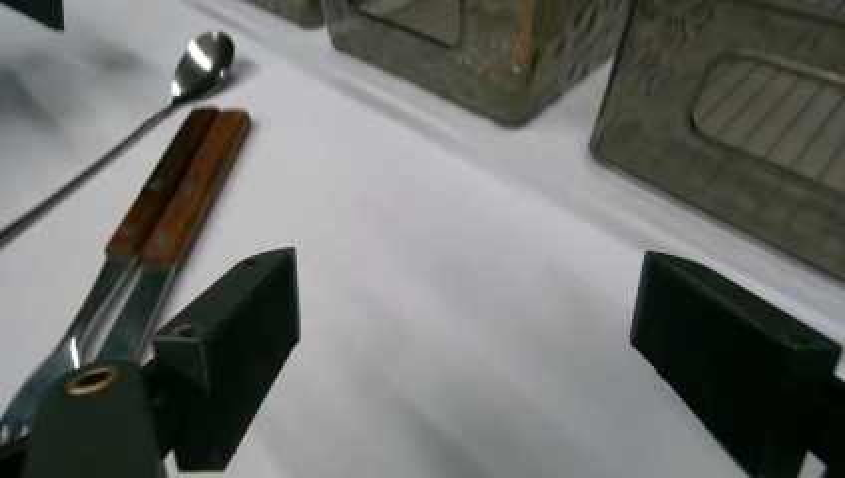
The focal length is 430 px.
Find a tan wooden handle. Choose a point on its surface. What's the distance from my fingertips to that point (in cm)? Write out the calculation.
Where the fingertips would meet: at (456, 264), depth ~ 11.2 cm
Tan wooden handle: at (168, 243), depth ~ 17.0 cm
Forward = object depth - fingertip depth = 17.0 - 11.2 = 5.8 cm
Right of the fingertips ~ -10.9 cm
Down from the fingertips ~ -0.5 cm
Total distance = sqrt(forward**2 + right**2 + down**2) = sqrt(5.8**2 + (-10.9)**2 + (-0.5)**2) = 12.4 cm
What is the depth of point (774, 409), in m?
0.063
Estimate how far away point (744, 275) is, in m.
0.151
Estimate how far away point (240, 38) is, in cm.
30.0
